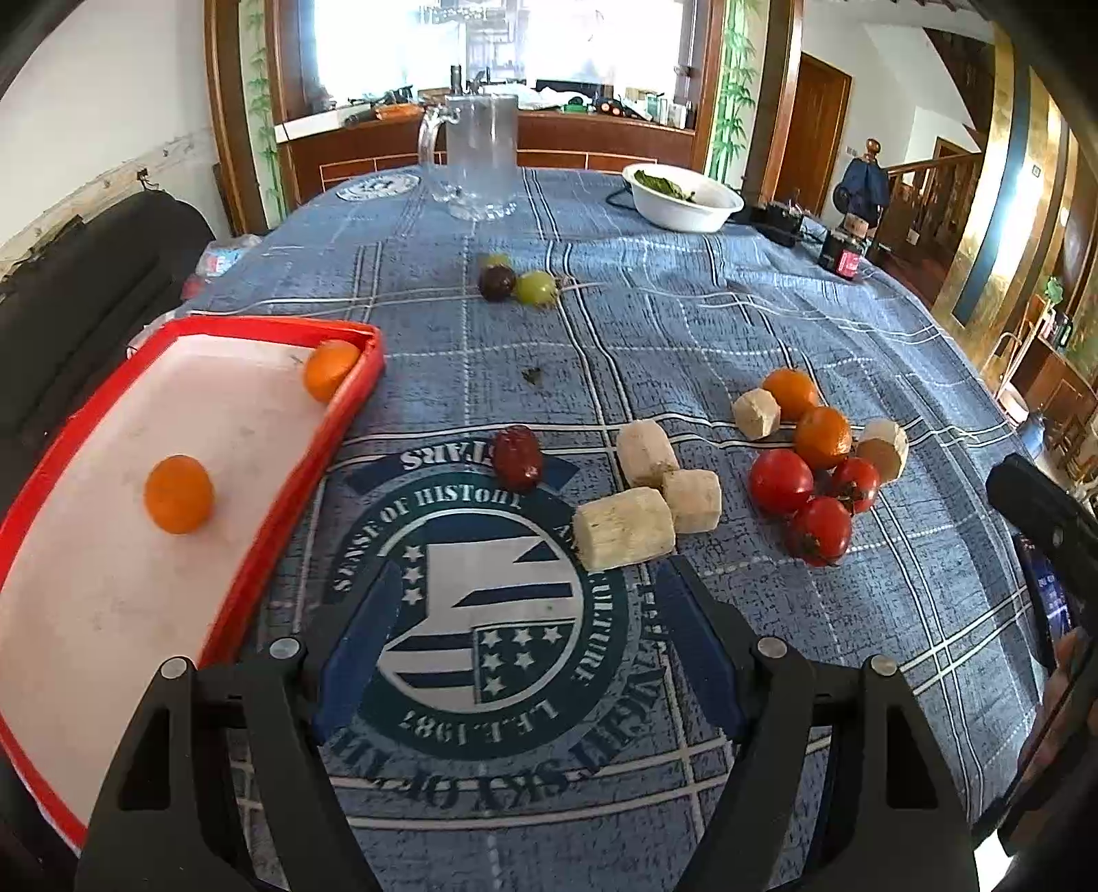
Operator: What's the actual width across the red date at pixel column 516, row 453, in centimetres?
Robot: 2.2
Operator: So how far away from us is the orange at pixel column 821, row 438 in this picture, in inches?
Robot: 7.3
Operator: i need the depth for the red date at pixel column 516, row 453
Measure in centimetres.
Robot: 18.1
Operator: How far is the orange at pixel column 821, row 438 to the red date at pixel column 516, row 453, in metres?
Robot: 0.160
